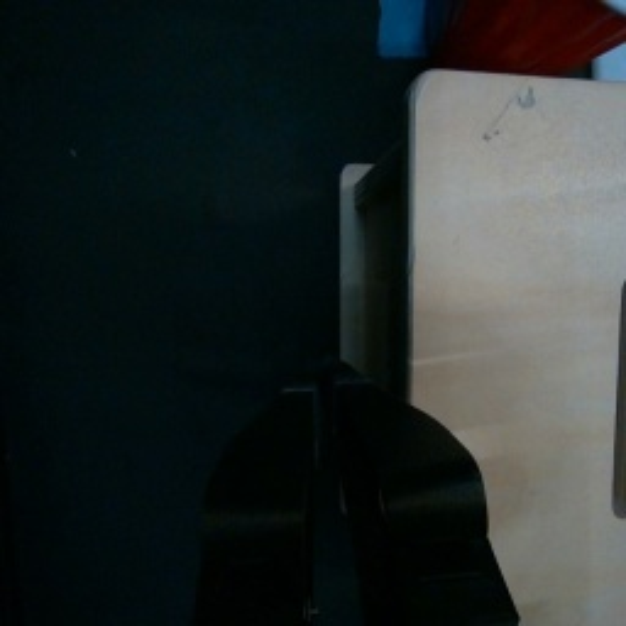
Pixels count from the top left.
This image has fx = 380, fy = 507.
point column 485, row 194 depth from viewpoint (centimetres): 12.8
camera range to point column 512, row 108 (centimetres): 12.8
sensor-to-point column 519, row 431 distance (centimetres): 13.6
point column 585, row 301 depth (centimetres): 13.6
point column 441, row 243 distance to camera (centimetres): 12.7
